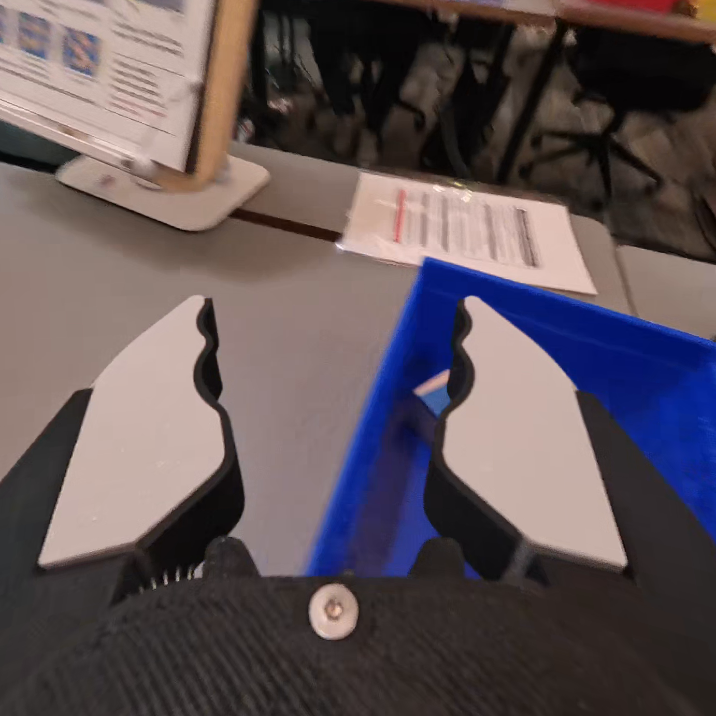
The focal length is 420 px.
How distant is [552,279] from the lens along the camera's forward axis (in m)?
0.476

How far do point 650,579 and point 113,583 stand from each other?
0.073 metres

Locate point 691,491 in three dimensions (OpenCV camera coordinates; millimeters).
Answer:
(204, 79, 280)

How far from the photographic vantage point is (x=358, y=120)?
2141 millimetres

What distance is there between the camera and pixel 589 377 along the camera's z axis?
1.123 ft

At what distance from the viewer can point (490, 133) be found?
2284 millimetres

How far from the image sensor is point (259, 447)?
1.037 feet

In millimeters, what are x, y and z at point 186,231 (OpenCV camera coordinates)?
(-196, -148, 450)

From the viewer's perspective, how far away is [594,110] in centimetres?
271.2

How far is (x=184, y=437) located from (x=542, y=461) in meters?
0.064

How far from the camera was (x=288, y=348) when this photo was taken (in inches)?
14.71

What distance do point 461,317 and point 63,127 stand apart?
440 mm

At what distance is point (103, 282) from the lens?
390mm

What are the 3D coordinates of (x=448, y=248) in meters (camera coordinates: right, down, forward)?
(0.105, -0.134, 0.488)

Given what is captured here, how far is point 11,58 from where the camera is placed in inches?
13.88

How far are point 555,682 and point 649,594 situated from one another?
0.021m
